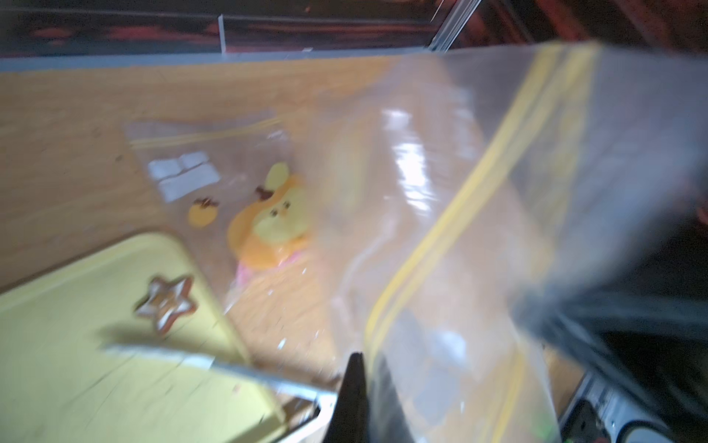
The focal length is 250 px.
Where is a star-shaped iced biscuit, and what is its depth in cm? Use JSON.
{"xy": [168, 302], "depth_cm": 25.7}
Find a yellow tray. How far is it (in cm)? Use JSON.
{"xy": [77, 394], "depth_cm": 21.4}
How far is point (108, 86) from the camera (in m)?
0.302
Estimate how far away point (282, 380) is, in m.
0.272
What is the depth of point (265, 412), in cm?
25.8
